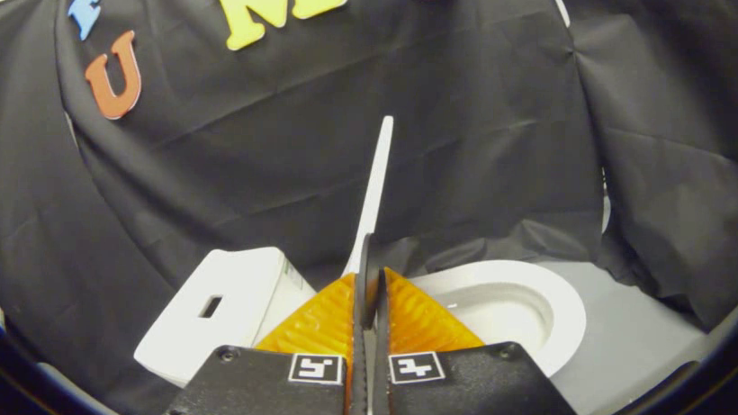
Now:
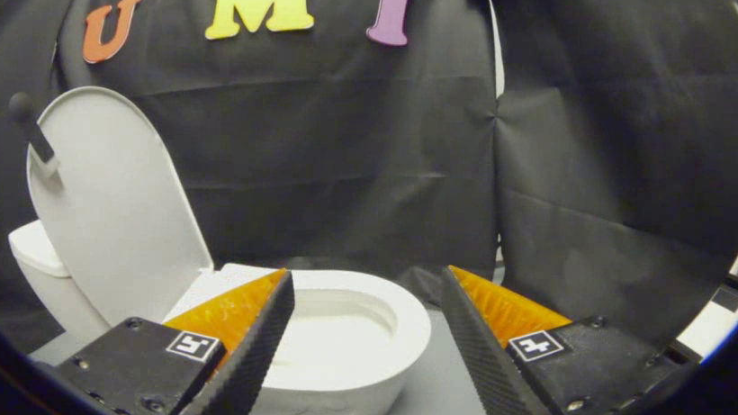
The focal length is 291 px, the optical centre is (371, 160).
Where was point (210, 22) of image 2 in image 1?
[227, 32]
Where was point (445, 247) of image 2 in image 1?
[552, 193]
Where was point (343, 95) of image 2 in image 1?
[410, 64]
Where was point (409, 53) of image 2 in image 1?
[458, 2]
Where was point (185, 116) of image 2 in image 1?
[244, 138]
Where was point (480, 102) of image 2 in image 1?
[553, 38]
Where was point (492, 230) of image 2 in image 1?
[597, 169]
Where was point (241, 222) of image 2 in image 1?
[338, 224]
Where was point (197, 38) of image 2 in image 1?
[220, 52]
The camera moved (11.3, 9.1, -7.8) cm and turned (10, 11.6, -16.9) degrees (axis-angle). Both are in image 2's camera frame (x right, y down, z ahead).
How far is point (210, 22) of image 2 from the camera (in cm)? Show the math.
In image 1: (227, 32)
Lens distortion: too large to triangulate
Depth by eye ~ 80.9 cm
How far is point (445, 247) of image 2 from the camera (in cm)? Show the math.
In image 1: (552, 193)
Lens distortion: too large to triangulate
Depth by eye ~ 106.3 cm
